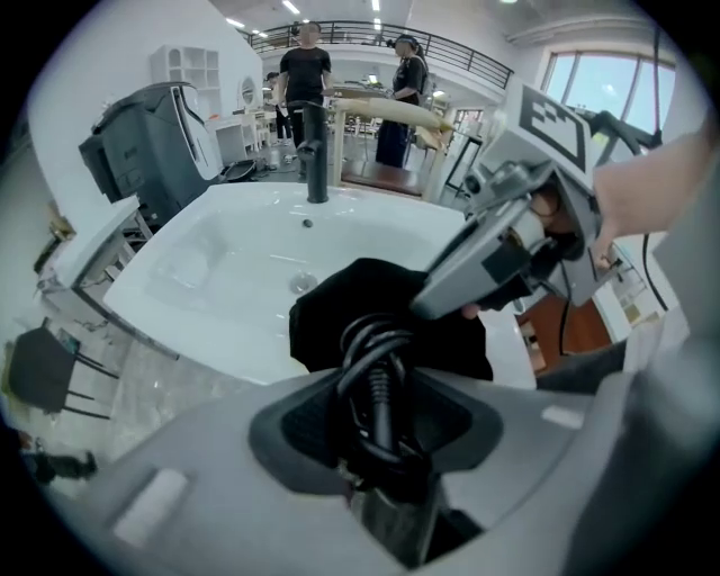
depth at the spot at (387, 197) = 38 cm
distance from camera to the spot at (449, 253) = 15 cm
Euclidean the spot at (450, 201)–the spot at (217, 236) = 219 cm
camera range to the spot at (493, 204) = 11 cm
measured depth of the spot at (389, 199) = 37 cm
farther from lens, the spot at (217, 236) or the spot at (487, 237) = the spot at (217, 236)
